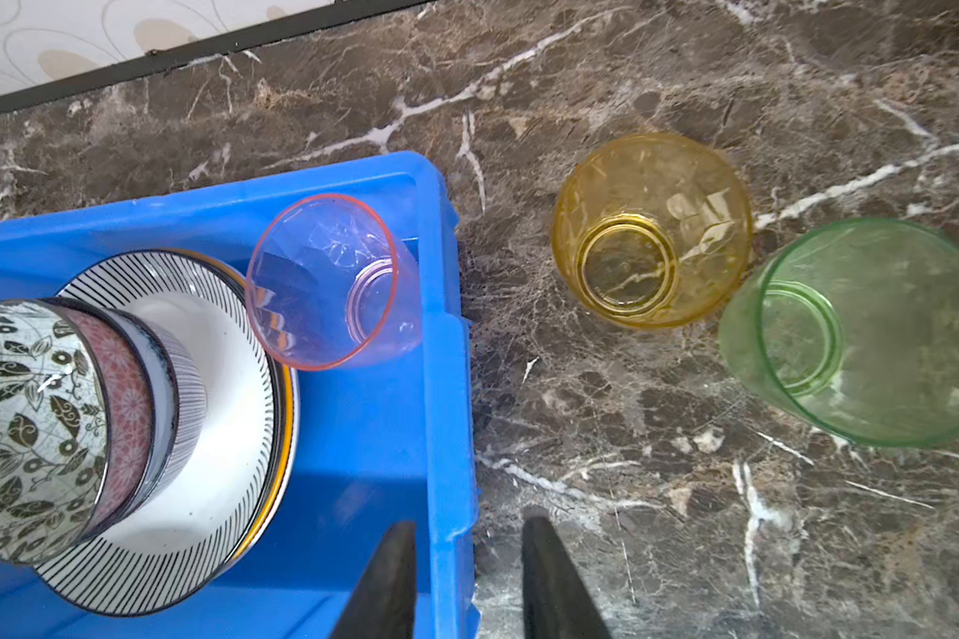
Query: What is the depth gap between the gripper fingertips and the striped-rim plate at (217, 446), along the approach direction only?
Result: 15.8 centimeters
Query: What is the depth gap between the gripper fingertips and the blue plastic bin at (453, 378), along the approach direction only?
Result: 10.1 centimeters
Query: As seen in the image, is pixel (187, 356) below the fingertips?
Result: No
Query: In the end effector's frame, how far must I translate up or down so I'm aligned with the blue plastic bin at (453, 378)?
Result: 3.6 centimeters down
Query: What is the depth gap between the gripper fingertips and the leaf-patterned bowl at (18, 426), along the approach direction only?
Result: 13.1 centimeters
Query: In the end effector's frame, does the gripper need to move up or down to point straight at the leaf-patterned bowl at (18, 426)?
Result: Down
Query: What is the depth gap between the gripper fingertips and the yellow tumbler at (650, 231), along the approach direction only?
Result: 20.4 centimeters
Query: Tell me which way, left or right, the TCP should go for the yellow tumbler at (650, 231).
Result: Right
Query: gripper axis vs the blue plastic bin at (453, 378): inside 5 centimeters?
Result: Yes
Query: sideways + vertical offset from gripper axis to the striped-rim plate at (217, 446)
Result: 16.2 centimeters to the left / 13.1 centimeters down
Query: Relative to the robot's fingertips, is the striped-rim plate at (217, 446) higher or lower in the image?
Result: Higher
